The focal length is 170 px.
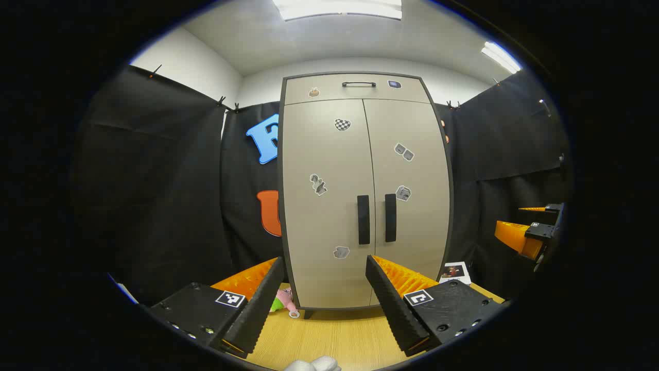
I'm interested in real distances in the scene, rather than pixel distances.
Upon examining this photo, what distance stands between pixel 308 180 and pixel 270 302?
14.27 inches

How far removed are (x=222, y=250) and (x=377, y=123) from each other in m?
1.053

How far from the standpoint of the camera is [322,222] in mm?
427

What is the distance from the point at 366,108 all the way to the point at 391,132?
0.111m

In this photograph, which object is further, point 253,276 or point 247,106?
point 247,106

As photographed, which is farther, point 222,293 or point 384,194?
point 384,194

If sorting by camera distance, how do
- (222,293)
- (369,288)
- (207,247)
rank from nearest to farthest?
(222,293) → (369,288) → (207,247)

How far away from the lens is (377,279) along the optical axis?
11.0 cm

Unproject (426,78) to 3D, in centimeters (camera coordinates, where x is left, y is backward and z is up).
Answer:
(-95.5, -101.1, 119.4)

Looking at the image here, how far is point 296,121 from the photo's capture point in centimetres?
43.7

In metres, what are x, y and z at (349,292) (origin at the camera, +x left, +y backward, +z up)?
(-0.073, -0.429, -0.382)

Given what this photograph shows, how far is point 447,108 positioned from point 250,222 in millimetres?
1559

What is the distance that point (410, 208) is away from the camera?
42.6cm

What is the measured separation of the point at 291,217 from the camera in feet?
1.413

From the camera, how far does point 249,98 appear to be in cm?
124.9

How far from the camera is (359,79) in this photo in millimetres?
436

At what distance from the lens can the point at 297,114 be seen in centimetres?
43.8
